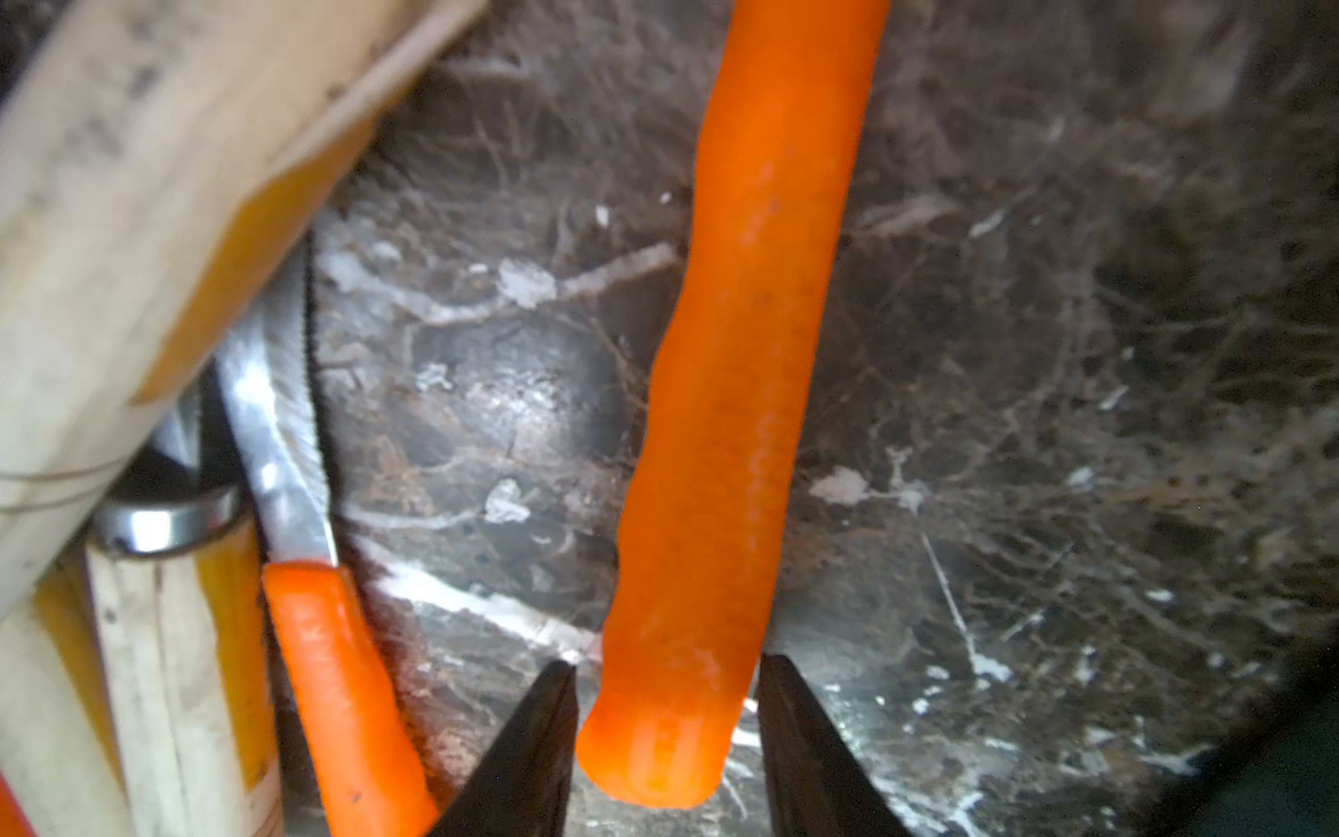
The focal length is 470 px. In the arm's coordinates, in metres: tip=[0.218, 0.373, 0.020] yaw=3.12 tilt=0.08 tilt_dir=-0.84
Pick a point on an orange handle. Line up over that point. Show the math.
Orange handle: pixel (369, 771)
Spot straight below the gripper: (670, 684)
Offset right in the image ≈ -0.069 m
Offset up in the image ≈ -0.028 m
Image right, in the arm's axes = (cos(yaw), sin(yaw)) = (cos(3.12), sin(3.12)) = (-1.000, 0.022)
Image up, in the arm's axes = (-sin(yaw), cos(yaw)) = (-0.022, -1.000)
Move = offset right * image right + offset up * image up = -0.069 * (-1.000, 0.022) + (-0.028) * (-0.022, -1.000) = (0.070, 0.026) m
Target = tip + move = (0.218, 0.373) + (0.070, 0.026) = (0.288, 0.399) m
Length of the move = sqrt(0.070^2 + 0.026^2) = 0.075 m
Lined up to begin with (within 0.02 m)? 0.075 >= 0.02, so no
